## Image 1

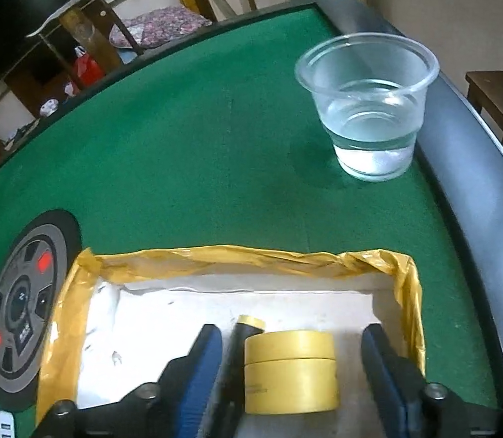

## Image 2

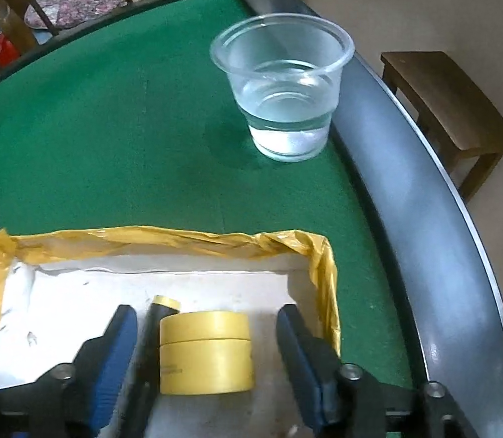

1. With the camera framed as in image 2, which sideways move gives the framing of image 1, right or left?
left
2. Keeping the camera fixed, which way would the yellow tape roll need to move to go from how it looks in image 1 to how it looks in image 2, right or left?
left
